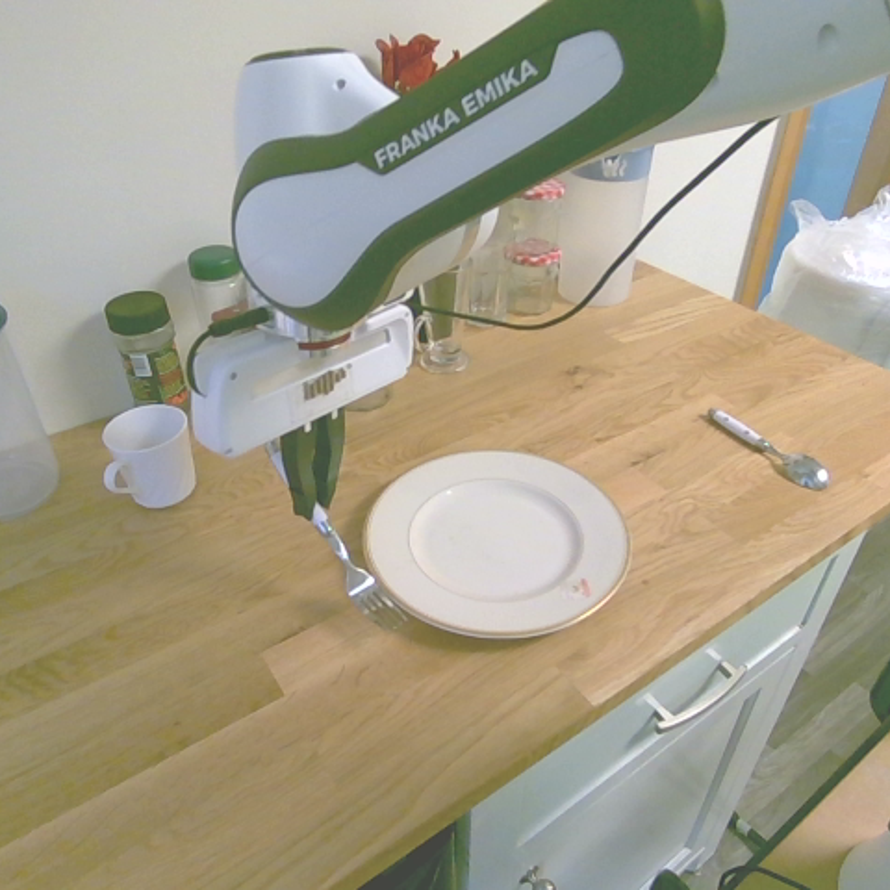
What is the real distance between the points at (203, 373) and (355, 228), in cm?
19.2
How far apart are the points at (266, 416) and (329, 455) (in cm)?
9.2
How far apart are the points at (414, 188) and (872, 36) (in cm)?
18.8
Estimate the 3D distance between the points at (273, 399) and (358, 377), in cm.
8.5
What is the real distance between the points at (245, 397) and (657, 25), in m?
0.340
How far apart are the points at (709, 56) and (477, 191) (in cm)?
10.2
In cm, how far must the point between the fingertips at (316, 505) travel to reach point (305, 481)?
4.2
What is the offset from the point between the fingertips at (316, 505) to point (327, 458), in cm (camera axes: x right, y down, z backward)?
1.4, -4.1, 2.9
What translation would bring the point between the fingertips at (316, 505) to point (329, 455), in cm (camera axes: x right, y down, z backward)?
1.5, -4.4, 2.9
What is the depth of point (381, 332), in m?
0.589
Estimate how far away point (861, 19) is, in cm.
27.3
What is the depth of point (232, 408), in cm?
49.9
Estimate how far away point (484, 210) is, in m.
0.327
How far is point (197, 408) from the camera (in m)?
0.501
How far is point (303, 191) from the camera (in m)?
0.345
